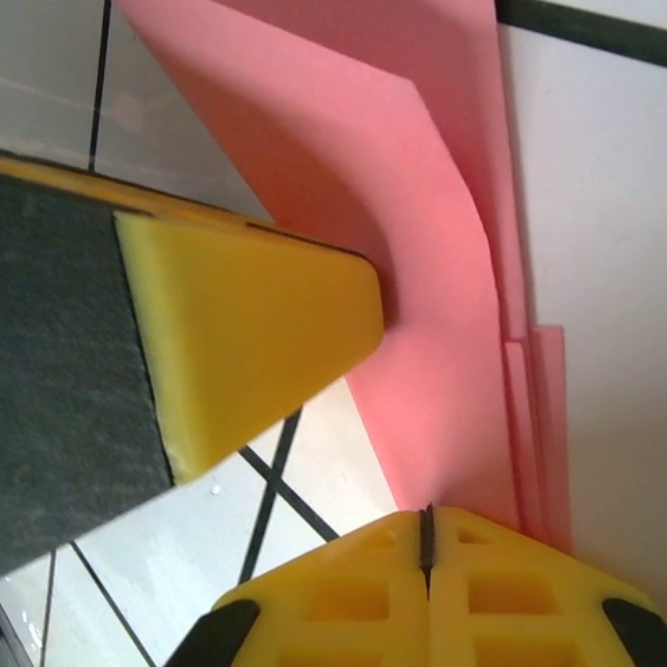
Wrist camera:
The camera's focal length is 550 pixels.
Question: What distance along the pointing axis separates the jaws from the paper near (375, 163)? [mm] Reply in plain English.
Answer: In the pointing direction, the distance still to close between the jaws and the paper near (375, 163) is 27 mm.

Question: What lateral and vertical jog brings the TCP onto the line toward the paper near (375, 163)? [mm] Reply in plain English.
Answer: Lining the jaws up with the paper near (375, 163) requires a translation of 9 mm to the left and 58 mm up.

